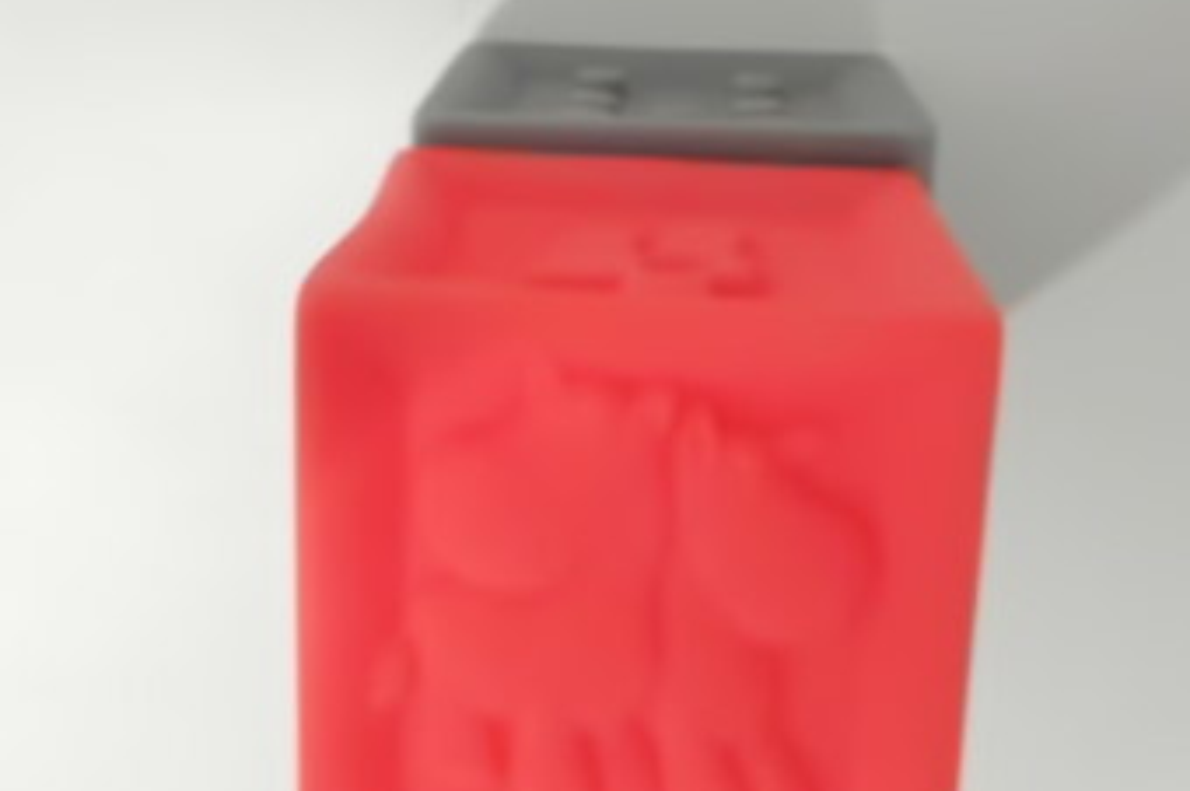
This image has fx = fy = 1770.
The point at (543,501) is ten centimetres above the table.
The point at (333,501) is ten centimetres above the table.
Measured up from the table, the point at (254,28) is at zero centimetres.
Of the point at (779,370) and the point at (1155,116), the point at (1155,116) is lower.
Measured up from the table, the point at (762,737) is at ten centimetres.
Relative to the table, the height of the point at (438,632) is ten centimetres.
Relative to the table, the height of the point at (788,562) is ten centimetres.
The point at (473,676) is ten centimetres above the table.
